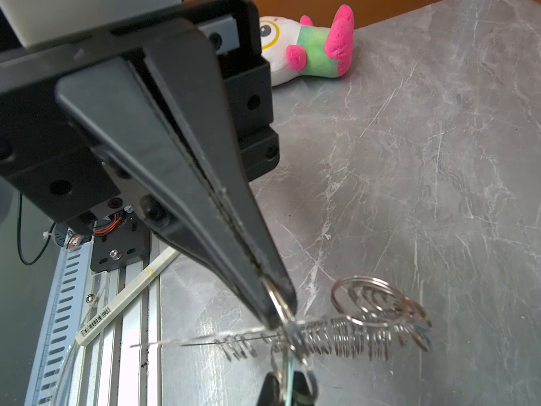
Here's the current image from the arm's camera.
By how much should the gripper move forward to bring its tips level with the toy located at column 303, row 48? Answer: 42.4 centimeters
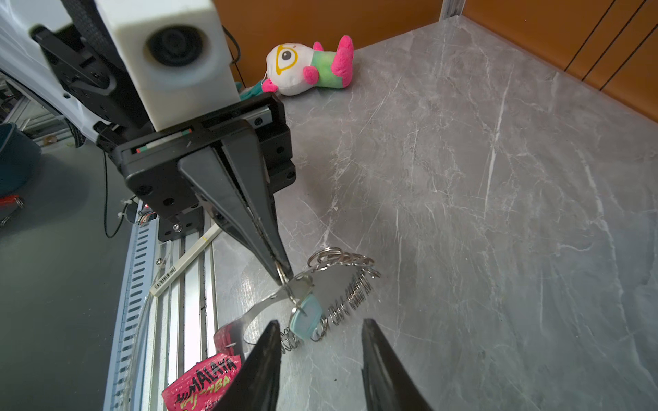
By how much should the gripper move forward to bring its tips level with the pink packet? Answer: 7.6 centimeters
